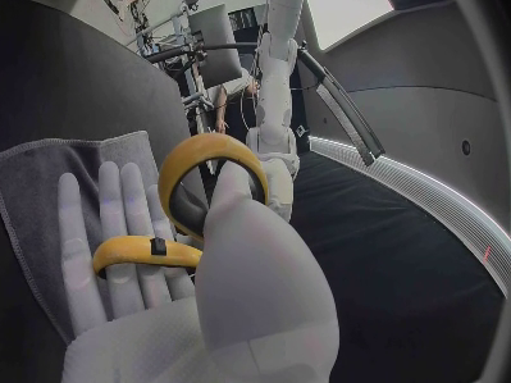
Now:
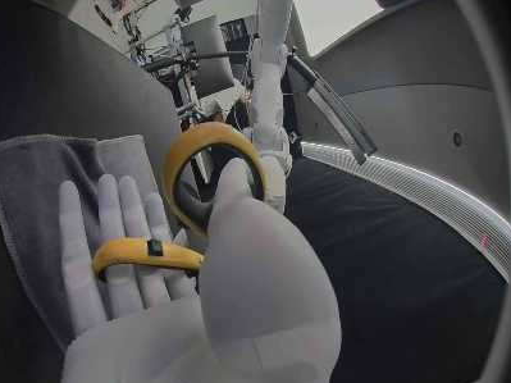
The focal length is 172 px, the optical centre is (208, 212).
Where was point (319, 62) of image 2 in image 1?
[329, 55]
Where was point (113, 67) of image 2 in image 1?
[117, 62]
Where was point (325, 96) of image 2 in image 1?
[334, 93]
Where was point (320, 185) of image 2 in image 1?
[326, 181]
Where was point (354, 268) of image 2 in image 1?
[356, 269]
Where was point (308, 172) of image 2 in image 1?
[314, 167]
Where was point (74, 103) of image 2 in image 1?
[78, 102]
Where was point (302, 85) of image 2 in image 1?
[312, 80]
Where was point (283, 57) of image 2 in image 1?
[292, 53]
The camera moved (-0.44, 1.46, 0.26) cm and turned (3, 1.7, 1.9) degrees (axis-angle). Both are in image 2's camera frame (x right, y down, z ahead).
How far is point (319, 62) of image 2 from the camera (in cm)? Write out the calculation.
In image 1: (329, 55)
Lens distortion: too large to triangulate
Depth by eye ≈ 140.0 cm
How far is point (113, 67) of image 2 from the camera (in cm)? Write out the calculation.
In image 1: (117, 62)
Lens distortion: too large to triangulate
Depth by eye ≈ 26.9 cm
